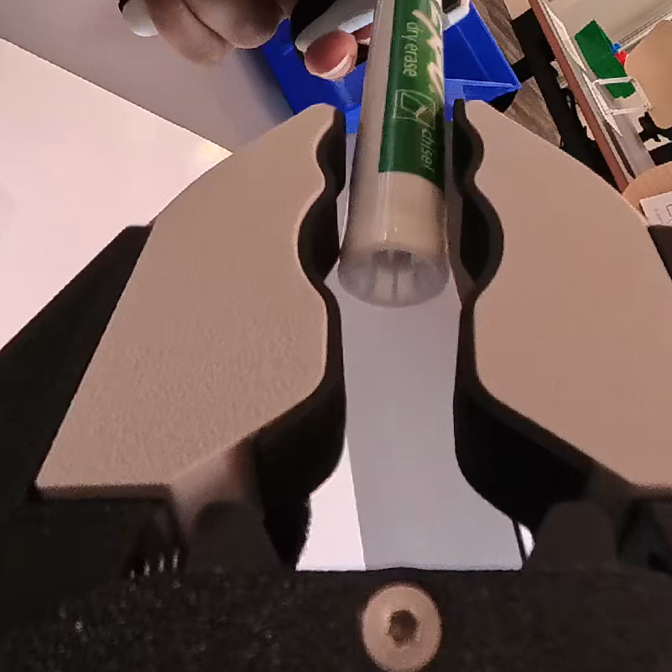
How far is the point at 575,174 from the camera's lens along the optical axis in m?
0.099

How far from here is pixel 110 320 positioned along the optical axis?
0.085m

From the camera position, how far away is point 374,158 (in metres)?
0.118

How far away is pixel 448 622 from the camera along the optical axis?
5.7 cm

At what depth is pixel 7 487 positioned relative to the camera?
7.2 centimetres

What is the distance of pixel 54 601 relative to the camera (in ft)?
0.213

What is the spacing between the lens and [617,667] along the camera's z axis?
0.176 ft

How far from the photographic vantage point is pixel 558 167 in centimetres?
10.1

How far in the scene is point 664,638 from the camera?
55mm
